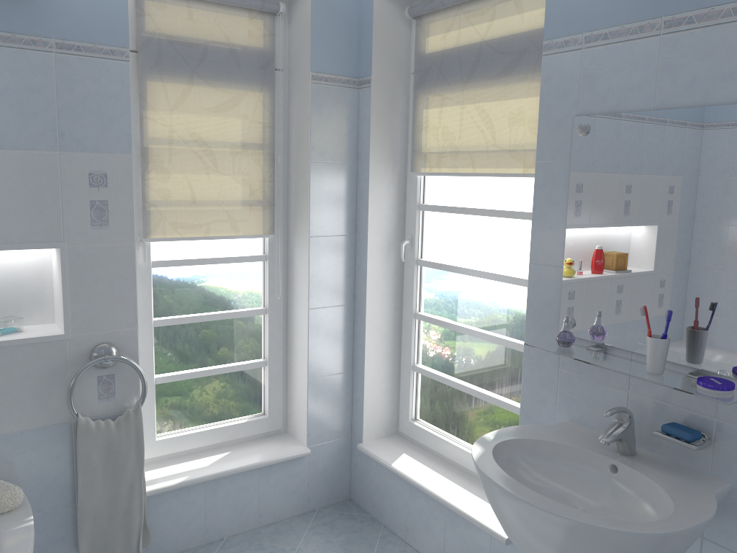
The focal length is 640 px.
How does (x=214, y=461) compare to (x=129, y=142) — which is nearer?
(x=129, y=142)

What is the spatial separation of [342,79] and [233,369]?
1.42m

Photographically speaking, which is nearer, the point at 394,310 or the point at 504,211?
the point at 504,211

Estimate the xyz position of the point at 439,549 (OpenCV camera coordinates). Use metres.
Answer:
(0.29, 1.13, 2.66)

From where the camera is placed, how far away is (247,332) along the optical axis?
299 cm

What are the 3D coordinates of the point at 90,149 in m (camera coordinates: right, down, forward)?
(-1.01, -0.46, 2.31)

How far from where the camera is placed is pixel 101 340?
2.42m

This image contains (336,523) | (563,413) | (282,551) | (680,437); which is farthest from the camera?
(336,523)

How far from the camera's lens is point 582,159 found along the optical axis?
1947 millimetres

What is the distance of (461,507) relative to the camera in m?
2.50

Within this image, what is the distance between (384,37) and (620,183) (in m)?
1.43

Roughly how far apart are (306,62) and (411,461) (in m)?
1.84

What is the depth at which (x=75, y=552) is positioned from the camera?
8.14 ft

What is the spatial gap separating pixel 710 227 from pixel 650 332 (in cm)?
31

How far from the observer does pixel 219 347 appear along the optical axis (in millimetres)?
2922

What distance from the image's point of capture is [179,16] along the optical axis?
259 centimetres

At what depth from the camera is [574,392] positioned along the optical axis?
2.03m

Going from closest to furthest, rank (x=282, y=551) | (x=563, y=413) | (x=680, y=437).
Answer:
(x=680, y=437) → (x=563, y=413) → (x=282, y=551)

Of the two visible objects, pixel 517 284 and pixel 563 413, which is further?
pixel 517 284

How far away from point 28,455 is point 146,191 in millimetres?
1090

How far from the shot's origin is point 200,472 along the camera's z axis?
274 centimetres

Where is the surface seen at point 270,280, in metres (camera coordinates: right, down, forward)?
(-0.46, 0.02, 3.00)

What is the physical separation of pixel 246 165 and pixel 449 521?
5.72 feet
